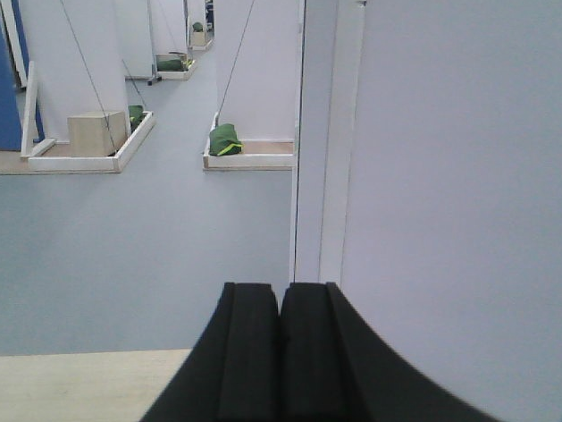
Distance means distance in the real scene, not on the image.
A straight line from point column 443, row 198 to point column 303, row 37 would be 27 centimeters long.
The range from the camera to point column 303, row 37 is 45 centimeters.
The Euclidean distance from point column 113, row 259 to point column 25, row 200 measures 91 centimeters.
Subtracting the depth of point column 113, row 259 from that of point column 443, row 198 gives -130 centimeters.
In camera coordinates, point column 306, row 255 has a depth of 58 centimeters.
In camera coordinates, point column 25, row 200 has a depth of 240 centimeters.
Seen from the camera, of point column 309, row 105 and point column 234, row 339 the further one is point column 309, row 105.
